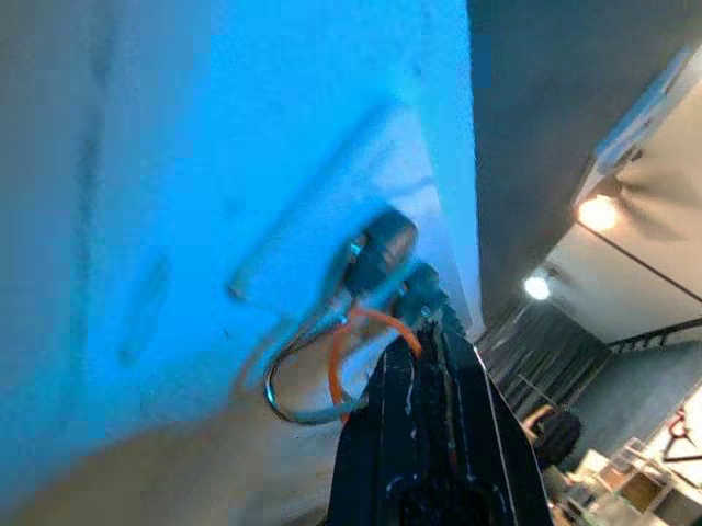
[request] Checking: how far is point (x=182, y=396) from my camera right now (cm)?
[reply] about 8.9 centimetres
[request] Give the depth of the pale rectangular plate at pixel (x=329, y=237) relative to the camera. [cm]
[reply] about 8.6 centimetres
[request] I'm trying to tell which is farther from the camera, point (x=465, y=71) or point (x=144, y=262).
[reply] point (x=465, y=71)
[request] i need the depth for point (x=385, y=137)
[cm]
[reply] about 7.8 centimetres
